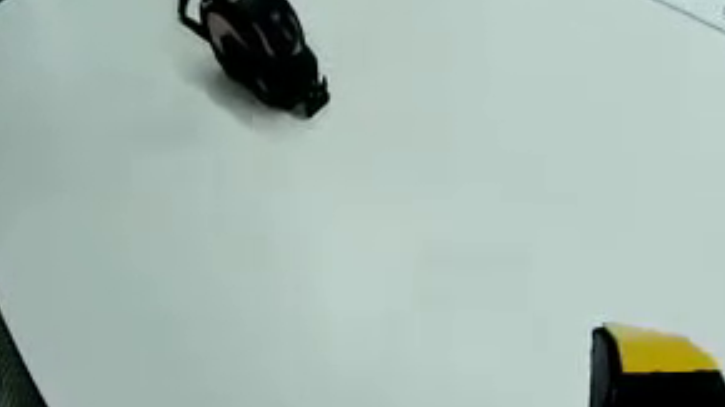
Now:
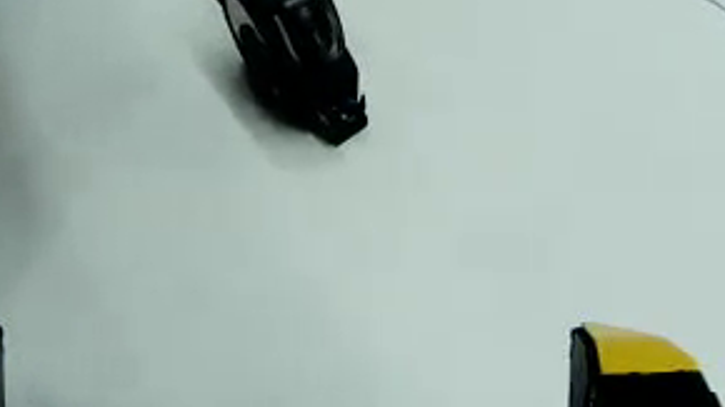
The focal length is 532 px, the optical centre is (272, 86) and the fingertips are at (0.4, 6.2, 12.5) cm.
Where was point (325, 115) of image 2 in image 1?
[299, 95]
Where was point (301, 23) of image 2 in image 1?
[273, 25]
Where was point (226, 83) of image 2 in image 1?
[209, 85]
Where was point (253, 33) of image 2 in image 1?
[235, 39]
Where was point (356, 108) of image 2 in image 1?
[319, 87]
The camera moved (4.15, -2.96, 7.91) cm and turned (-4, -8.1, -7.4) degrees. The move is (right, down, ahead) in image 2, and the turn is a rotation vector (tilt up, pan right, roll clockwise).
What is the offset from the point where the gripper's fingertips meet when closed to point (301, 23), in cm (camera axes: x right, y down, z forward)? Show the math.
Match in image 1: (273, 25)
Lens distortion: small
With the camera's turn undone = (273, 25) rotated by (4, 8.1, 7.4) degrees = (359, -8)
Parallax in x = 359 - 301 = 58 px
Pixels from centre = 359 - 272 = 87 px
Depth = (focal length · move right - pixels from centre · move ahead) / parallax = (532 · 4.15 - 87 · 7.91) / 58 = (2207.8 - 688.17) / 58 = 1519.63 / 58 = 26.2 cm
Right of the camera = (x - centre x) · depth / focal length = (301 - 272) · 26.2 / 532 = 1.4 cm
Down from the camera = (y - centre y) · depth / focal length = (23 - 86) · 26.2 / 532 = -3.1 cm
Offset = (right, down, depth) - fingertips = (1.4, -3.1, 26.2) - (0.4, 6.2, 12.5) = (1.0, -9.3, 13.7) cm
If I closed now, would that point be between the fingertips? no
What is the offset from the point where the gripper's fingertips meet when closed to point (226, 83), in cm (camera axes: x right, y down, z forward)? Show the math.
Match in image 1: (209, 85)
Lens distortion: small
With the camera's turn undone = (209, 85) rotated by (4, 8.1, 7.4) degrees = (287, 45)
Parallax in x = 287 - 226 = 61 px
Pixels from centre = 287 - 272 = 15 px
Depth = (focal length · move right - pixels from centre · move ahead) / parallax = (532 · 4.15 - 15 · 7.91) / 61 = (2207.8 - 118.65) / 61 = 2089.15 / 61 = 34.2 cm
Right of the camera = (x - centre x) · depth / focal length = (226 - 272) · 34.2 / 532 = -3.0 cm
Down from the camera = (y - centre y) · depth / focal length = (83 - 86) · 34.2 / 532 = -0.2 cm
Offset = (right, down, depth) - fingertips = (-3.0, -0.2, 34.2) - (0.4, 6.2, 12.5) = (-3.4, -6.4, 21.7) cm
If I closed now, would that point be between the fingertips? no
